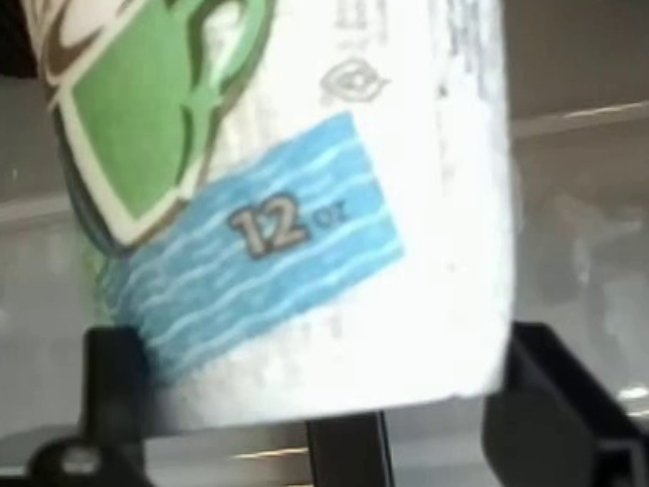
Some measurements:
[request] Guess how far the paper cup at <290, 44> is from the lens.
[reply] It's 144 millimetres away.
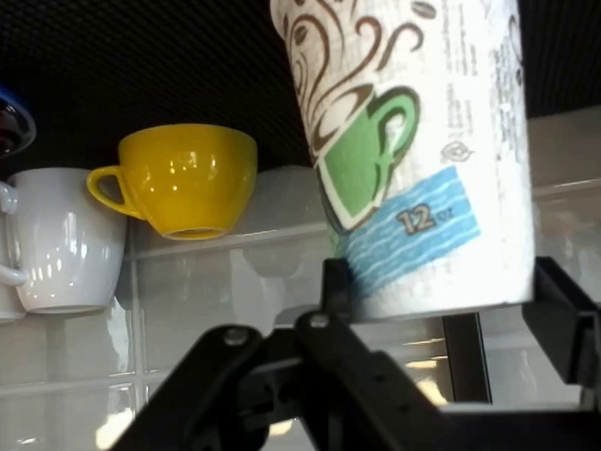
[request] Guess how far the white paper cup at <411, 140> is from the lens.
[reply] It's 139 millimetres away.
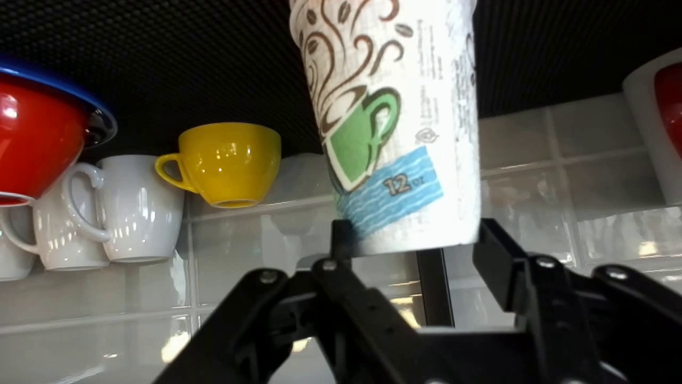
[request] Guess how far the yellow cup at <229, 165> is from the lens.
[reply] It's 334 millimetres away.
